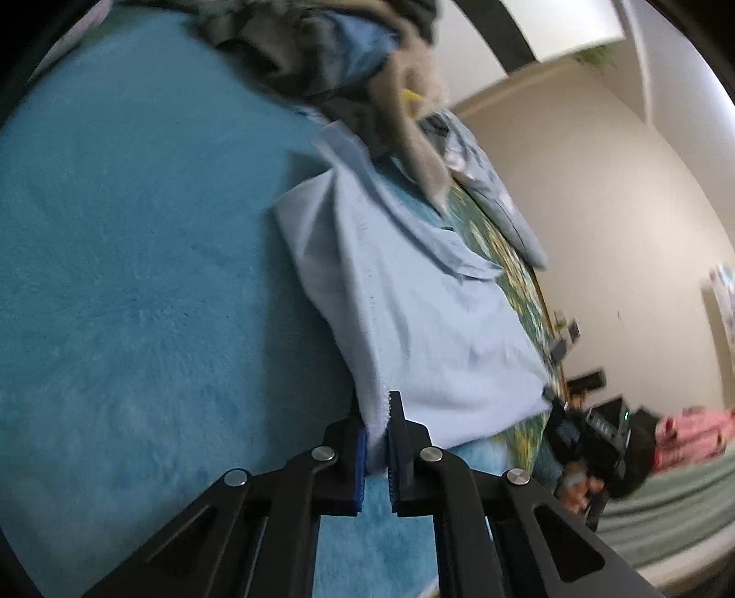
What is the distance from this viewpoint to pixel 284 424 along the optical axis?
0.373 ft

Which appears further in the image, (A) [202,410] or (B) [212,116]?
(B) [212,116]

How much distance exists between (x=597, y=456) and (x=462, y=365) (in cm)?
24.2

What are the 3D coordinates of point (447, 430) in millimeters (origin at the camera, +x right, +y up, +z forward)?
(47, -67, 161)

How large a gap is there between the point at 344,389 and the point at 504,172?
296.2cm

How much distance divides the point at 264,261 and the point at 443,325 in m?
0.130

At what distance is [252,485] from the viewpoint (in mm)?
61

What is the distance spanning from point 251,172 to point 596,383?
2008 millimetres

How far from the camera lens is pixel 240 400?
4.08 inches

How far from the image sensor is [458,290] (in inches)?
9.94

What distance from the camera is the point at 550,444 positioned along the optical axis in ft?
1.005

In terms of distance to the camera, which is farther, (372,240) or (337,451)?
(372,240)

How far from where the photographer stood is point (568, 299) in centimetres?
180.5

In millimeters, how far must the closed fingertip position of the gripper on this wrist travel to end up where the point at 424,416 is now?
41

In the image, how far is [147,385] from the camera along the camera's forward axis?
77mm

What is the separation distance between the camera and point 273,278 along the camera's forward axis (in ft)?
0.443

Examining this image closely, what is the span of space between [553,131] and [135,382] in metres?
3.265

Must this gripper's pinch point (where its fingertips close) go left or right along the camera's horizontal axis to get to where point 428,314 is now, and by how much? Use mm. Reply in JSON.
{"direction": "right", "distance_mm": 39}

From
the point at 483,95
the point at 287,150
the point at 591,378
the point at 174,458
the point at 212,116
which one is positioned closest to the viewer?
the point at 174,458

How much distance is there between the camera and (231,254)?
122 millimetres

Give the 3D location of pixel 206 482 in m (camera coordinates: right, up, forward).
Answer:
(-0.062, -0.060, 0.080)

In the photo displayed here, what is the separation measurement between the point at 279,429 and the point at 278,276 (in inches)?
2.95

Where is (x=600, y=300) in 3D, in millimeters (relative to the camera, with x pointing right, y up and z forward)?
(1720, 167, 1608)

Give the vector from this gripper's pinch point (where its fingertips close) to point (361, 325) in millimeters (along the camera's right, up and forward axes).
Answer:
(-4, 33, -15)

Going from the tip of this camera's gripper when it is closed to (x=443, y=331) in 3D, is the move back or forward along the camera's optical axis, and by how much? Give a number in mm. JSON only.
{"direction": "forward", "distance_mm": 65}

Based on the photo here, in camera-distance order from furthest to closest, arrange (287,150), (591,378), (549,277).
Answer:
(549,277)
(591,378)
(287,150)

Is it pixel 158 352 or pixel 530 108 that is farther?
pixel 530 108
